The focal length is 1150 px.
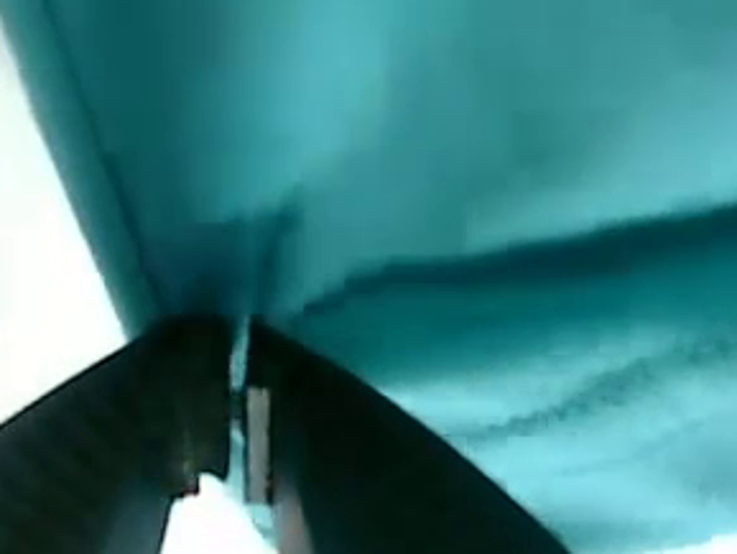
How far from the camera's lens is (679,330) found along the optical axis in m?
0.16

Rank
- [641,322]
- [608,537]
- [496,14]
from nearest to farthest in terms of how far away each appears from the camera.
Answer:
[496,14], [641,322], [608,537]

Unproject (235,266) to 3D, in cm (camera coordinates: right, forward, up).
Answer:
(-1.9, 16.4, 0.1)

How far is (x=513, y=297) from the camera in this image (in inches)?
6.28

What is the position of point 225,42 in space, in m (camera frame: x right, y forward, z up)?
(-0.018, 0.141, 0.029)

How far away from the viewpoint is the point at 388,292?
16.3cm

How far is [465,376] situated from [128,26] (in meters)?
0.07

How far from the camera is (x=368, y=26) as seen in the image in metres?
0.14

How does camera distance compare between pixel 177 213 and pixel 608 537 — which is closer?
pixel 177 213

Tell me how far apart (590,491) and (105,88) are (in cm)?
9.3

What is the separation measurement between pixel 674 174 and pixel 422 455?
56 millimetres

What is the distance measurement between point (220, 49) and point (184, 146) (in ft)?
0.05

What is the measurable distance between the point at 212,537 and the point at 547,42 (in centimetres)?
11.5

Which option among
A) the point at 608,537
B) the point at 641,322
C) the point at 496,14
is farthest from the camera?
the point at 608,537

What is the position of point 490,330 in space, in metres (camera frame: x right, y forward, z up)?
(0.017, 0.161, -0.007)

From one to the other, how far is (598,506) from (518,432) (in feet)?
0.06

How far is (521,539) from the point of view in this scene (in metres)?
0.10

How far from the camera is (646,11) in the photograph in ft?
0.44

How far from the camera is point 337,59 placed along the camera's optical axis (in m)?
0.14

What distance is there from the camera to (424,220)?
156mm

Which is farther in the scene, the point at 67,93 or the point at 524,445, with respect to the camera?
the point at 524,445

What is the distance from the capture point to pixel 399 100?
0.474 feet
